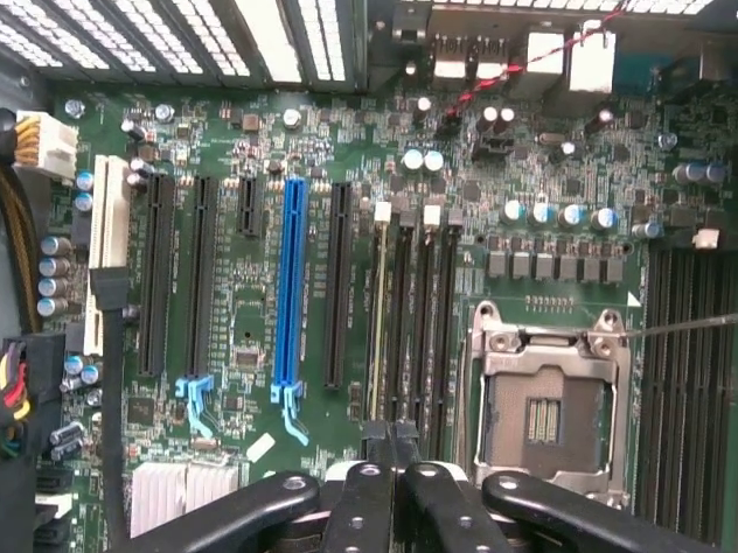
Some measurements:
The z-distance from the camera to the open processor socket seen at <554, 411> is 20.3 centimetres.
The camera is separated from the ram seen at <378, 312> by 20.3 centimetres.
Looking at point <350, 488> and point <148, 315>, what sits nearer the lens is point <350, 488>.
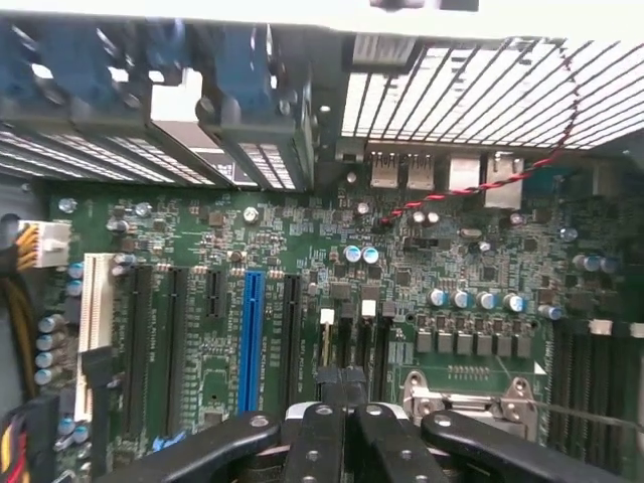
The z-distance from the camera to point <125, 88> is 10.2 centimetres.
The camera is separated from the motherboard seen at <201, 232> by 21.4 centimetres.
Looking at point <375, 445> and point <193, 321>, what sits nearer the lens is point <375, 445>.
